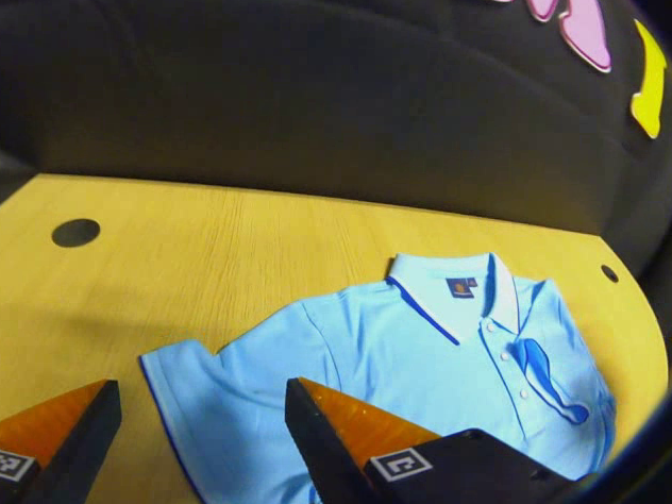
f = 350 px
I'd like to know the distance between the light blue polo shirt at [429, 354] and the spot at pixel [112, 253]. I need it in centimeters. ~29.1 centimeters
Who is nearer to the camera, the light blue polo shirt at [429, 354] or the spot at pixel [285, 229]? the light blue polo shirt at [429, 354]
I need to know: is the wooden table at [184, 269] nearer the camera than the spot at pixel [286, 223] is? Write 1 for yes and 0 for no. 1
Tell me the distance from the viewpoint to the spot at pixel [171, 405]. I need it in centimeters. ~17.0 centimeters
Depth estimate for the spot at pixel [112, 253], please. I need it in centimeters. ~24.6 centimeters
